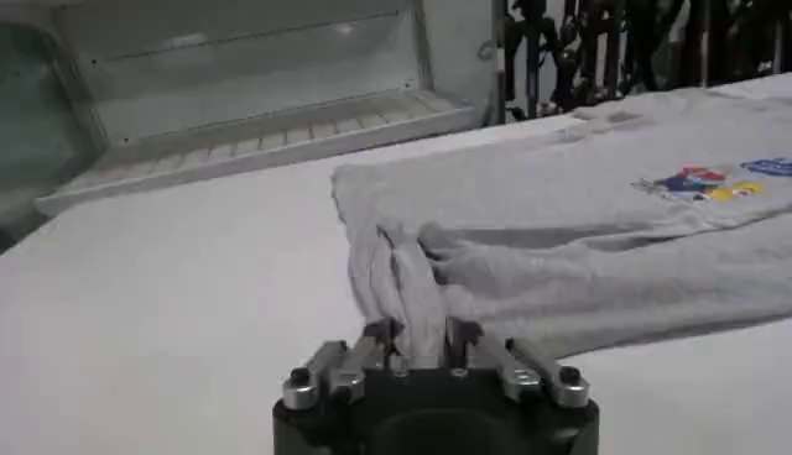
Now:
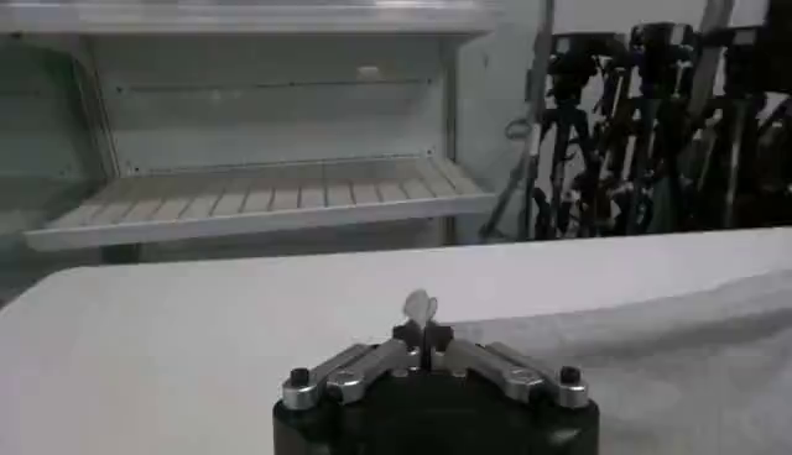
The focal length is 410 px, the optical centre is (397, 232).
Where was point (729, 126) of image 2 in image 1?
[697, 14]
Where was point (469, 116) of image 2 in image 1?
[440, 42]
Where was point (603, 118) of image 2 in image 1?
[569, 18]
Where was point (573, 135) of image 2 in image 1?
[542, 42]
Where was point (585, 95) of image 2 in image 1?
[550, 2]
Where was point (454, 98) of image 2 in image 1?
[424, 26]
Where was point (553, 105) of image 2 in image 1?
[521, 17]
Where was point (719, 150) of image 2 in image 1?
[689, 40]
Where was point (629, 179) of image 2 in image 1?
[604, 85]
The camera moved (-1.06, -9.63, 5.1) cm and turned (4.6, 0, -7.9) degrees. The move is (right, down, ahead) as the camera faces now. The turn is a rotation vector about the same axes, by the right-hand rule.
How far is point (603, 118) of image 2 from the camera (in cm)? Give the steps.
Same point in image 1: (569, 18)
Lens distortion: small
Corrected for the turn = (569, 18) rotated by (-4.6, 0, 7.9) degrees = (588, 83)
Parallax in y = 83 - 118 = -35 px
Pixels from centre = 83 - 232 = -149 px
Depth = (focal length * move down - pixels from centre * move ahead) / parallax = (410 * (-9.63) - (-149) * 5.1) / (-35) = (-3948.3 - (-759.9)) / (-35) = -3188.4 / (-35) = 91.1 cm
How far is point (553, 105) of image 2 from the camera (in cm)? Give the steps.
Same point in image 1: (521, 17)
Lens distortion: small
Corrected for the turn = (521, 17) rotated by (-4.6, 0, 7.9) degrees = (542, 75)
Parallax in y = 75 - 105 = -30 px
Pixels from centre = 75 - 232 = -157 px
Depth = (focal length * move down - pixels from centre * move ahead) / parallax = (410 * (-9.63) - (-157) * 5.1) / (-30) = (-3948.3 - (-800.7)) / (-30) = -3147.6 / (-30) = 104.9 cm
